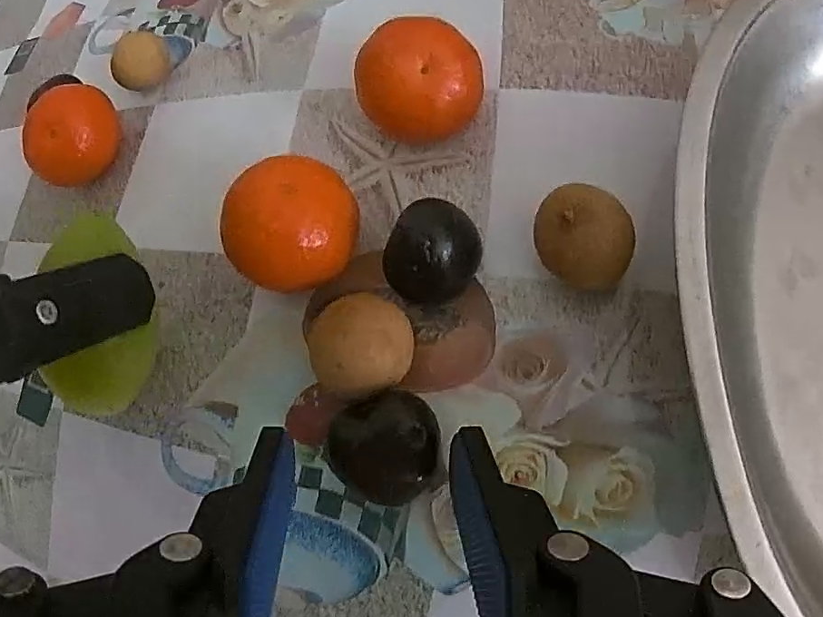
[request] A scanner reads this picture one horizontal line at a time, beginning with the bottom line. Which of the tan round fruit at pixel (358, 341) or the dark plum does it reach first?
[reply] the dark plum
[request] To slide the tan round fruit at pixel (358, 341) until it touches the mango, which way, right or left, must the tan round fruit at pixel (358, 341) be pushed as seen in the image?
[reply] left
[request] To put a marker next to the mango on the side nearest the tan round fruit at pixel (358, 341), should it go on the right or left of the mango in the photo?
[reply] right
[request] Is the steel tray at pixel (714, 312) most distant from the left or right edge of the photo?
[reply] left
